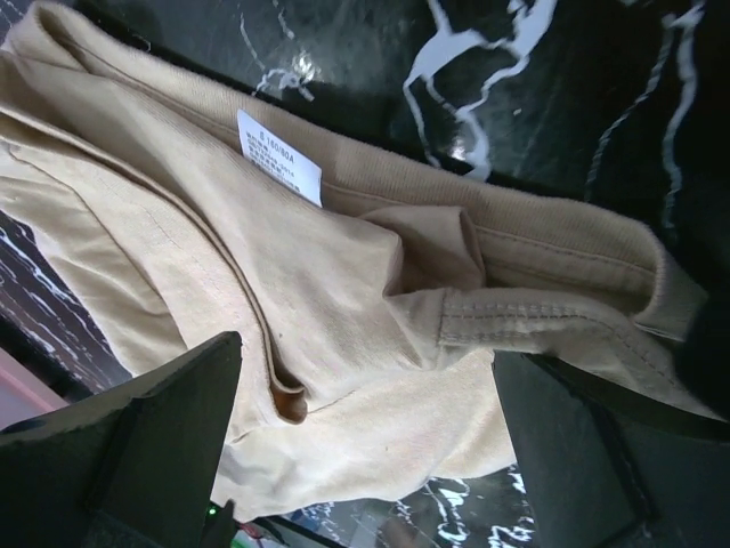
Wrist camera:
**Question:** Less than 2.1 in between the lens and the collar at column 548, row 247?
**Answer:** no

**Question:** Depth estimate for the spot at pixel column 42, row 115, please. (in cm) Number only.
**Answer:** 15.6

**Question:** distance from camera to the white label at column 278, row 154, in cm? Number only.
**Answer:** 12.0

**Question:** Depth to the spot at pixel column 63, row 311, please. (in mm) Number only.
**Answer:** 352

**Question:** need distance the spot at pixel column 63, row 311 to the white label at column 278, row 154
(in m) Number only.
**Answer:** 0.324

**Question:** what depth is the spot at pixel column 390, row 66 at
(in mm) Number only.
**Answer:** 102

